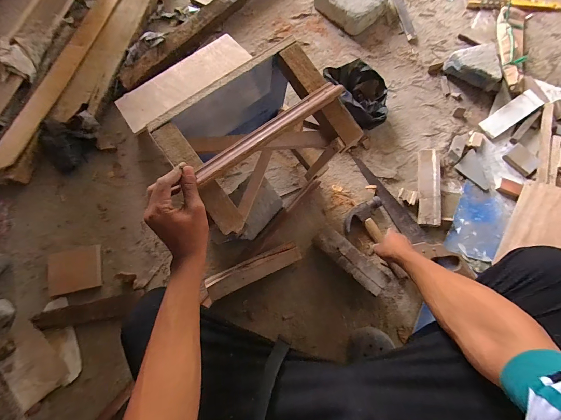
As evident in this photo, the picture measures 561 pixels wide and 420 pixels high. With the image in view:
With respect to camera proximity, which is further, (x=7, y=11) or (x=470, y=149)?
(x=7, y=11)

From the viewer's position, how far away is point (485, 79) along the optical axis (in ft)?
2.497

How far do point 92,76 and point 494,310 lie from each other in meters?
1.133

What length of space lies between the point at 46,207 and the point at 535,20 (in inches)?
64.60

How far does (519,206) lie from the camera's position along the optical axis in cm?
69.1

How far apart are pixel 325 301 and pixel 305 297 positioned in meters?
0.052

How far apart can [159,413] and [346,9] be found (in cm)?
107.8

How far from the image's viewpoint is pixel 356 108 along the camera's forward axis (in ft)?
2.485

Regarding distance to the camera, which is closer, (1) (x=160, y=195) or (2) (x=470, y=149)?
(1) (x=160, y=195)

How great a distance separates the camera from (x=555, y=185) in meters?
0.685

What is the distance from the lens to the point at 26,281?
0.713 meters

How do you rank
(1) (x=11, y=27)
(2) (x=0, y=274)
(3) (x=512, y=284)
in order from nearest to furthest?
(3) (x=512, y=284)
(2) (x=0, y=274)
(1) (x=11, y=27)

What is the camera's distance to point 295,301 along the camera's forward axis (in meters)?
0.689

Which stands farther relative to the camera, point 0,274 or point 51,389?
point 0,274

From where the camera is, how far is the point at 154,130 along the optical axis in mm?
421

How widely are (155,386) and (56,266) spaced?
0.628 meters

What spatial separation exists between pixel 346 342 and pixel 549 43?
1097 millimetres

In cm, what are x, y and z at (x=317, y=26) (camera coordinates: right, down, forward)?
(12.6, -62.9, 91.9)

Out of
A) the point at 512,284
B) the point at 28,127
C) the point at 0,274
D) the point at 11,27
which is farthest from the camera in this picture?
the point at 11,27

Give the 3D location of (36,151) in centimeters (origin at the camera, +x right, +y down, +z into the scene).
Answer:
(-72.6, -17.3, 80.1)

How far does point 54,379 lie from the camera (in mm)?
639

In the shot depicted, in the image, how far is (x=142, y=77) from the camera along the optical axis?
85.4 cm

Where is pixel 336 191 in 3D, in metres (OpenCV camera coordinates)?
(0.158, -0.051, 0.753)
